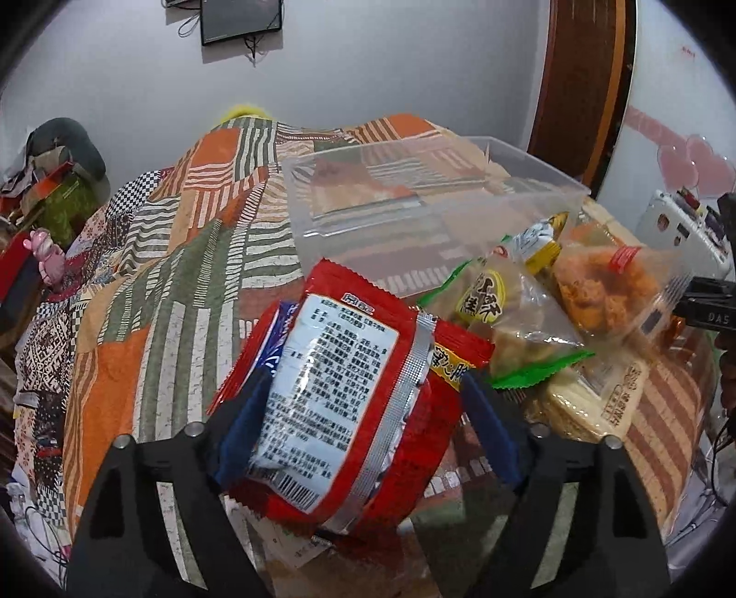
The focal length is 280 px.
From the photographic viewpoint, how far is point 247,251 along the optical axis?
26.3 cm

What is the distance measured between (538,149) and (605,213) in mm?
2016

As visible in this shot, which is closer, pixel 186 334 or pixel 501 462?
pixel 501 462

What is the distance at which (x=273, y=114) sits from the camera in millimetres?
1220

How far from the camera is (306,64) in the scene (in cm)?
107.0

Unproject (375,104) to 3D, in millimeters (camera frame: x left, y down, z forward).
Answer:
(-39, -1130, 1379)

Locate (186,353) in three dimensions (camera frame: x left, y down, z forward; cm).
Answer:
(14.0, 4.3, 18.1)

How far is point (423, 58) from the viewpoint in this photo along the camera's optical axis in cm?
121.0

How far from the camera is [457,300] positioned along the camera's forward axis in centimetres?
15.6

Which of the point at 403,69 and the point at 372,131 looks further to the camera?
the point at 403,69

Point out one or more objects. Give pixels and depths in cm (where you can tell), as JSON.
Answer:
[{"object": "green-edged packet", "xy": [514, 322], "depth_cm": 12.3}, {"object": "clear plastic bin", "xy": [414, 192]}, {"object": "patterned blanket", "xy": [151, 284], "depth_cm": 24.8}, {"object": "orange snack bag", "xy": [602, 280], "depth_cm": 10.0}, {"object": "red snack packet", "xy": [349, 395], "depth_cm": 9.2}]

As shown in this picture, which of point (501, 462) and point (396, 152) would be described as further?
point (396, 152)

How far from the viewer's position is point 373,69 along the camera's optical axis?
1.21 metres

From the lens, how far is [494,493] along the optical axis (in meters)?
0.10

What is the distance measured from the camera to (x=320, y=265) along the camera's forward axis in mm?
123

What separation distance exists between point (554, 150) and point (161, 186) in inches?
92.19

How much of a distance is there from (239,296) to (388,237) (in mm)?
141

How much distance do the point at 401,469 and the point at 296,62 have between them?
1.64 metres
